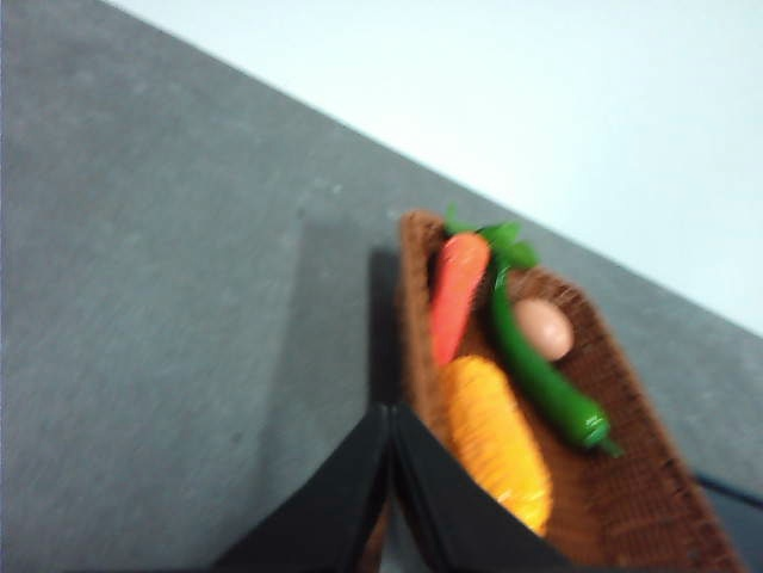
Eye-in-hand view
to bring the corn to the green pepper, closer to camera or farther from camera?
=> Farther.
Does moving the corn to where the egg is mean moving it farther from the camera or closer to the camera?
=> Farther.
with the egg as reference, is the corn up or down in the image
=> Down.
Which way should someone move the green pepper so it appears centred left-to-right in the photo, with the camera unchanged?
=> Left.
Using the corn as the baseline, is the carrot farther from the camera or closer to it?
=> Farther.
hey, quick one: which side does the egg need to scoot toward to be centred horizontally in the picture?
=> Left.
